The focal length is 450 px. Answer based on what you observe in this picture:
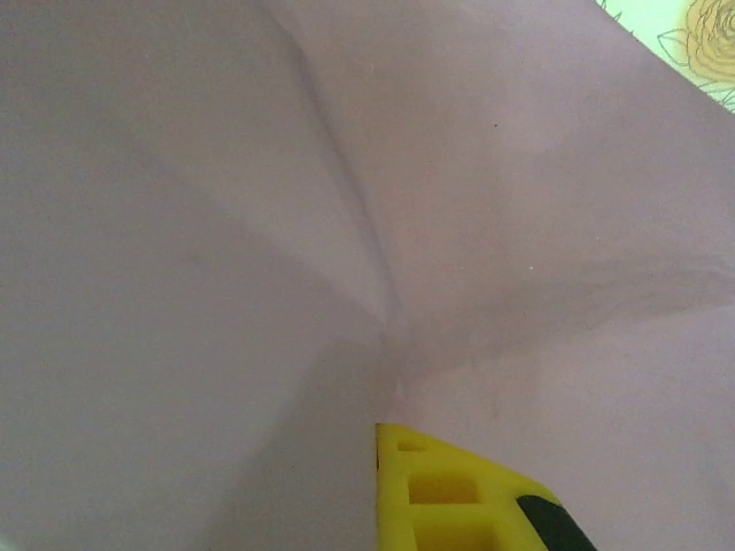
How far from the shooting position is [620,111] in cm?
17.7

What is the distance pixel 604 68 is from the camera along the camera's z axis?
17.5 centimetres

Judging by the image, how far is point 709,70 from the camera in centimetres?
16.9

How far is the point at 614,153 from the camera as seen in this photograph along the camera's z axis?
18.0 centimetres

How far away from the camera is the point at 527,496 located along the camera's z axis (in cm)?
6.2

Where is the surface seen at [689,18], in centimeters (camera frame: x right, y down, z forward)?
(12.1, -9.7, 16.8)

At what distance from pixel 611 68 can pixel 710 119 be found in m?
0.042

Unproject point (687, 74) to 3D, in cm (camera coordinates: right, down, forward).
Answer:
(12.2, -7.8, 17.1)

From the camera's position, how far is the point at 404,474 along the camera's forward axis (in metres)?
0.069

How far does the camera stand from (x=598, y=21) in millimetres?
173

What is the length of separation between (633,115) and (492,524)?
0.577 feet

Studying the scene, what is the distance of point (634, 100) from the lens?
175 millimetres

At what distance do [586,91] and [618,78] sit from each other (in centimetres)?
1.3

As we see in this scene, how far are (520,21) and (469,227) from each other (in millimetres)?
84

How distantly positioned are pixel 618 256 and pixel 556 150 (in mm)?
51

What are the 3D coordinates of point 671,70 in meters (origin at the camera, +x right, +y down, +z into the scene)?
(0.116, -0.079, 0.172)

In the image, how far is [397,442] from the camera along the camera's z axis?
0.081 m

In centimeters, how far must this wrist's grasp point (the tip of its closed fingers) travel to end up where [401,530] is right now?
3.8

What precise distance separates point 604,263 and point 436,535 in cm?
16.3
